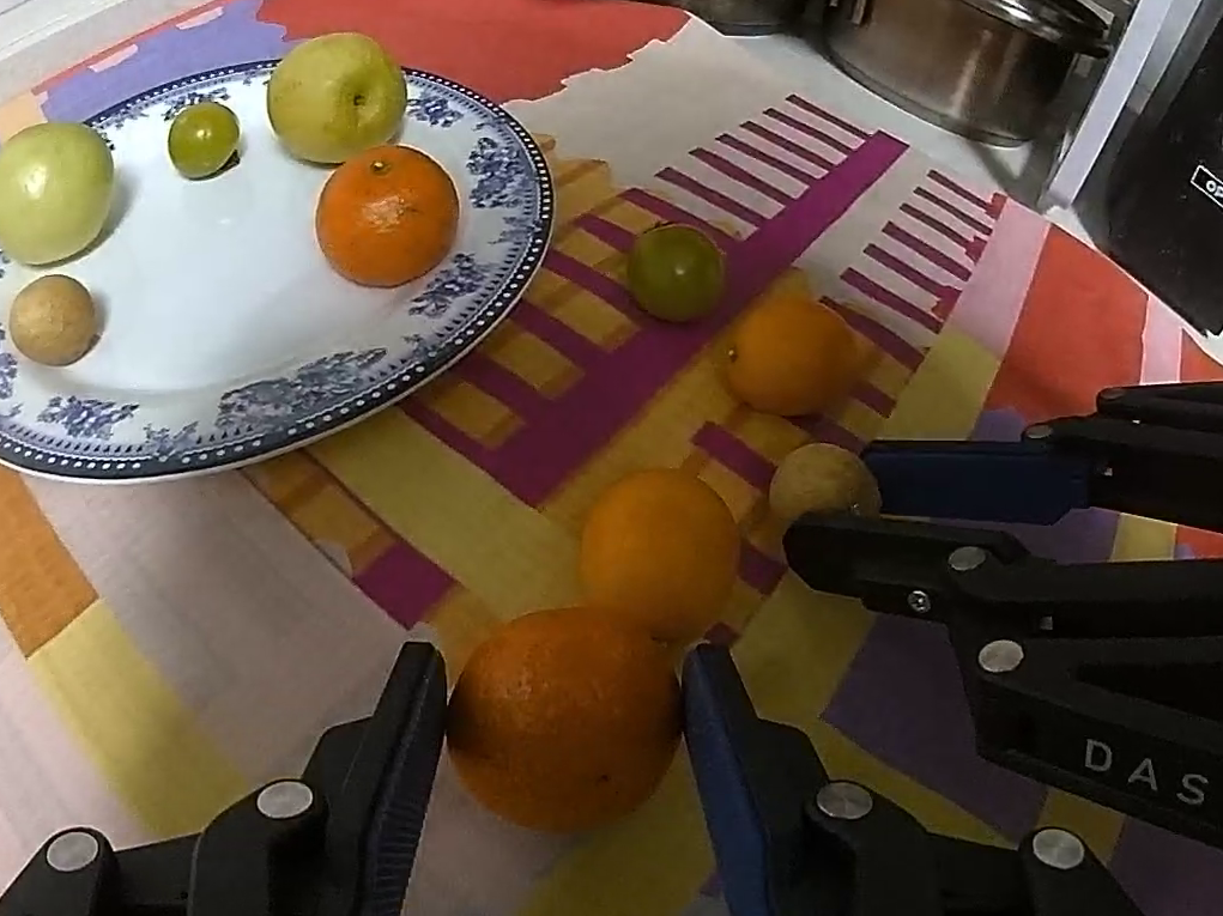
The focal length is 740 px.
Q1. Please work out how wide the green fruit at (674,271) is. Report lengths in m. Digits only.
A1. 0.030

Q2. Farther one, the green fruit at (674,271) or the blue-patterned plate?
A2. green fruit

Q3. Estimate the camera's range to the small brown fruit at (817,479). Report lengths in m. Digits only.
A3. 0.158

